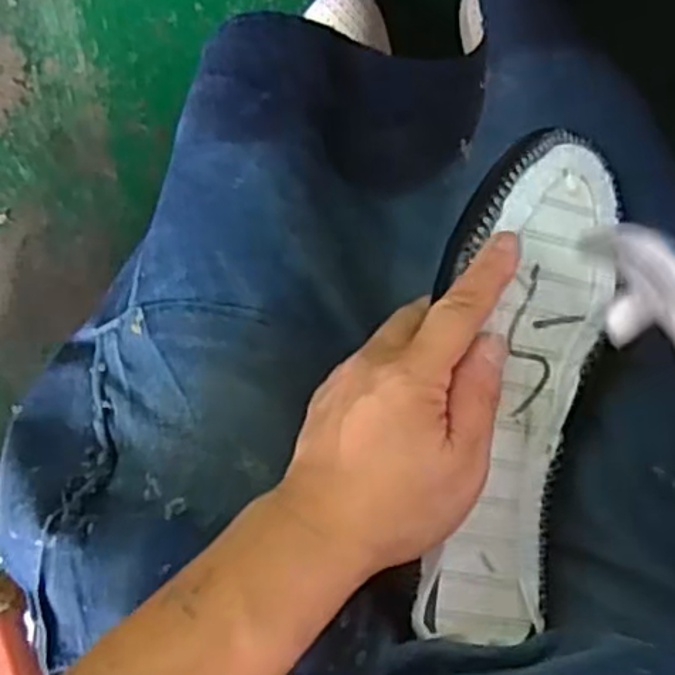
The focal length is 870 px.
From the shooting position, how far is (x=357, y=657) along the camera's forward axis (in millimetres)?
392

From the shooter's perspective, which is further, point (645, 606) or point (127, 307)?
point (127, 307)

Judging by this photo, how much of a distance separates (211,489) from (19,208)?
769mm

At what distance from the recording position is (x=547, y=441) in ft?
1.340

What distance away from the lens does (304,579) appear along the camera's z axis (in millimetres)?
353

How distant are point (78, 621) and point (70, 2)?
88.7 centimetres

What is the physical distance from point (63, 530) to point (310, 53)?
0.333 m

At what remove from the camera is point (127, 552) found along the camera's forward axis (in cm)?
42.4

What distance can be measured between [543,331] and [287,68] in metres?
0.261

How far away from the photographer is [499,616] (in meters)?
0.408

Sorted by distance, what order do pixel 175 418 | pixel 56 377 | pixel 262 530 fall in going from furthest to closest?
pixel 56 377 > pixel 175 418 > pixel 262 530

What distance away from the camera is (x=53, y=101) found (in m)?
1.078

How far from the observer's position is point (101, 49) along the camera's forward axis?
3.521ft

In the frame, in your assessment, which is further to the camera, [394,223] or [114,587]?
[394,223]

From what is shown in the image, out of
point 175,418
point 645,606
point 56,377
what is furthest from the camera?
point 56,377

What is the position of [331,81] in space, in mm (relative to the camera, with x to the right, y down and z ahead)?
(-4, -168, 568)

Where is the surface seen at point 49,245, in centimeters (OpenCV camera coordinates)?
(-35.4, -11.3, 105.9)

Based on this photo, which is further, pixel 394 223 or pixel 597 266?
pixel 394 223

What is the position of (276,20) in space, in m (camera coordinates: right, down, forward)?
(-0.040, -0.208, 0.567)

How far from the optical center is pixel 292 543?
1.167 ft

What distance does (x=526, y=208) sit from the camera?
40.6 cm

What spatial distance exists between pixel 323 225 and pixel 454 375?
0.568ft
